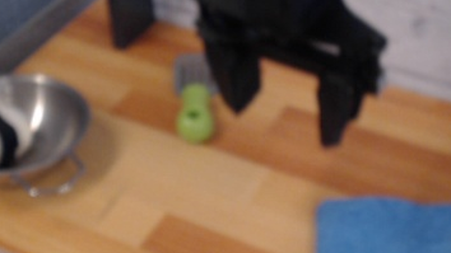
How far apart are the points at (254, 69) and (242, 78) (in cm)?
1.1
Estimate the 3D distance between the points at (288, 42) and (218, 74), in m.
0.043
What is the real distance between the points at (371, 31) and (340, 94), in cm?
3.2
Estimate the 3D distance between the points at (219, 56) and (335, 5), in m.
0.063
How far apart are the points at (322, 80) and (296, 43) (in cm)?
2.8
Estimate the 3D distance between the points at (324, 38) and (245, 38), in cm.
5.0
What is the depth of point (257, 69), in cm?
41.4
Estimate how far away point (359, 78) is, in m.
0.354
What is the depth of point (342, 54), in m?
0.351
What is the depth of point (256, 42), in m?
0.374
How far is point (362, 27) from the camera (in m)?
0.345
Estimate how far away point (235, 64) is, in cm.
39.0
